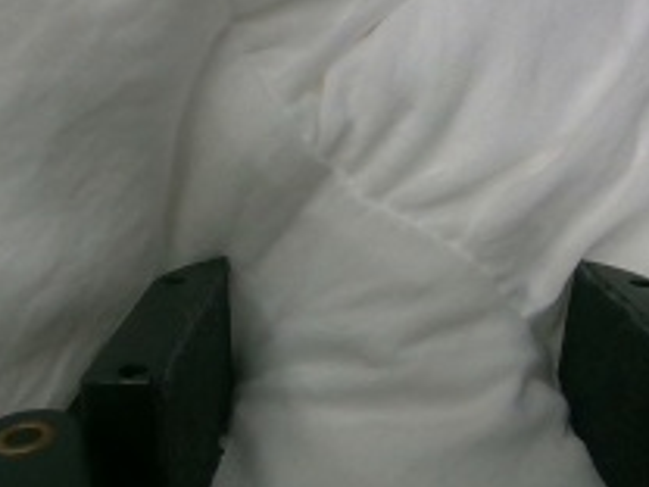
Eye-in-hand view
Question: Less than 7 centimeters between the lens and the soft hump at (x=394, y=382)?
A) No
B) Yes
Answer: A) No

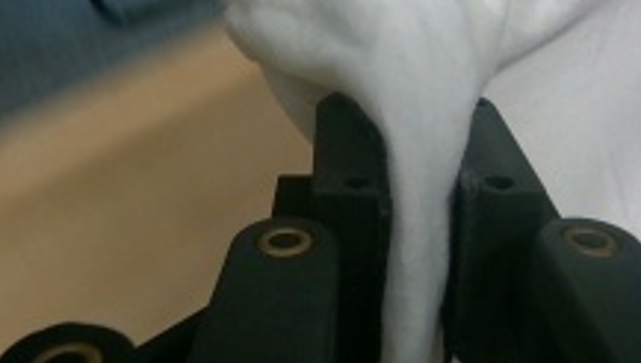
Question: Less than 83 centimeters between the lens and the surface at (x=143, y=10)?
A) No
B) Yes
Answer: A) No

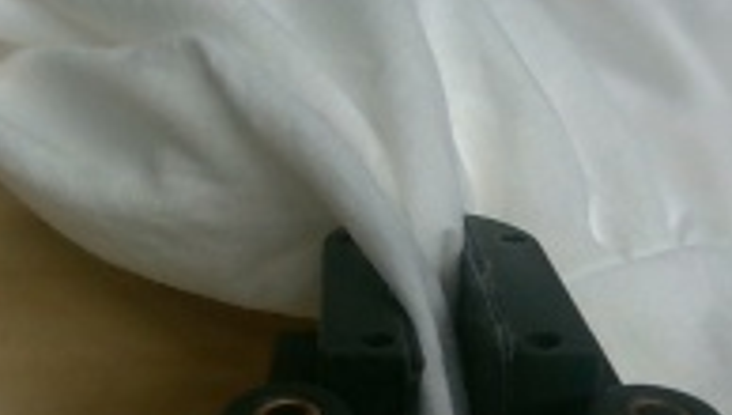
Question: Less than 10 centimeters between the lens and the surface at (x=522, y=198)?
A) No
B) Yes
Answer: A) No

